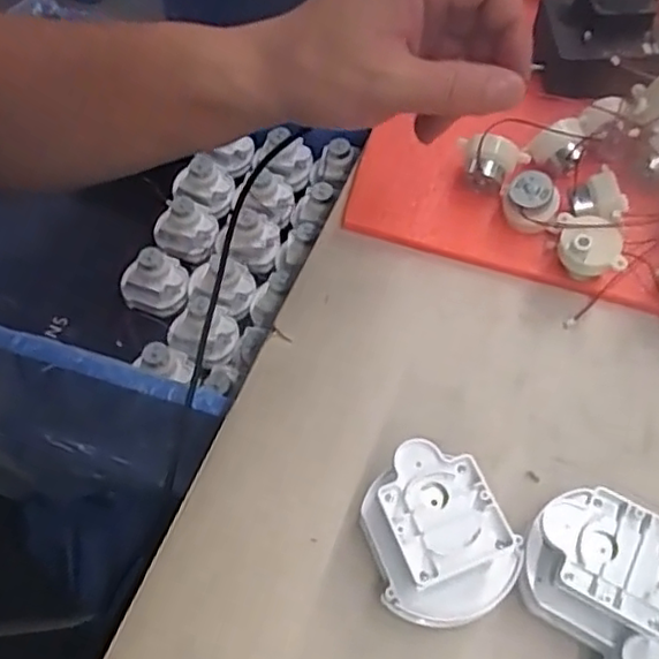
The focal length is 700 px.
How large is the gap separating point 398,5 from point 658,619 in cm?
27.0

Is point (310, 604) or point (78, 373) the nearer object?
point (310, 604)

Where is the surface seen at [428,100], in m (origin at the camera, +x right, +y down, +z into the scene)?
(0.043, -0.101, 0.309)

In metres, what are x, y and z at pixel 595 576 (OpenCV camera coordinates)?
(0.105, 0.098, 0.282)

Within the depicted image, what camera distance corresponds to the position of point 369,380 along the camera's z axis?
37.5cm

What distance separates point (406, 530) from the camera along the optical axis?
0.289 m

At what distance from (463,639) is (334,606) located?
5.7 centimetres

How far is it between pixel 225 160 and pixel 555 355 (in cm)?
54.0

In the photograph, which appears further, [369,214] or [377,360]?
[369,214]

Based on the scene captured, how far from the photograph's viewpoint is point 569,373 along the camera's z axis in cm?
37.2

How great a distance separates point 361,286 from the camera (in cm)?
40.5

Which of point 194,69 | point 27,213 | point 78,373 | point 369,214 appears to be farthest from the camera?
point 27,213

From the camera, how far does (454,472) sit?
11.78 inches

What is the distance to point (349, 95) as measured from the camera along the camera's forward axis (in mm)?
310

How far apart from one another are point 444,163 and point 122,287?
1.368 ft

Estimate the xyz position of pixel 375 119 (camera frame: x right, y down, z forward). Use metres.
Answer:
(0.021, -0.096, 0.322)

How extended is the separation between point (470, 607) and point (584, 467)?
0.100 metres

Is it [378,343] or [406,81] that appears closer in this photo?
[406,81]

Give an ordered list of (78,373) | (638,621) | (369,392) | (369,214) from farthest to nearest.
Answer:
(78,373) → (369,214) → (369,392) → (638,621)

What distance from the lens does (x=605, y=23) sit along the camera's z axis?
450mm

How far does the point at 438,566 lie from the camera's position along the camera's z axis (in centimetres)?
28.1

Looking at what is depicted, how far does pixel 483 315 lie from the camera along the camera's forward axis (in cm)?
39.3

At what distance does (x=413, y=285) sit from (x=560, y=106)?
6.15 inches
